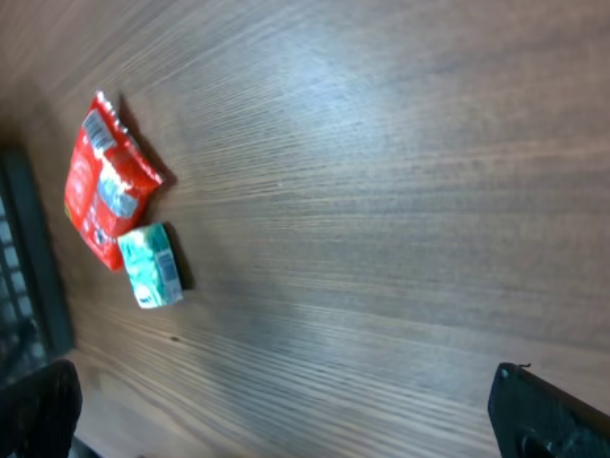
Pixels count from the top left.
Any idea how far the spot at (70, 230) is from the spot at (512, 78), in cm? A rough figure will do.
Somewhere around 53 cm.
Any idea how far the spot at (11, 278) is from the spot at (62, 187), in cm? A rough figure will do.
Somewhere around 16 cm.
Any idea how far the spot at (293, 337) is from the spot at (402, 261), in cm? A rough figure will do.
Somewhere around 12 cm.
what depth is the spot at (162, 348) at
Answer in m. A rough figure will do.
Estimated at 0.46 m.
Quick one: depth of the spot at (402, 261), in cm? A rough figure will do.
Around 25 cm.
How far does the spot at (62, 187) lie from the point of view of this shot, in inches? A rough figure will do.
Roughly 20 in.
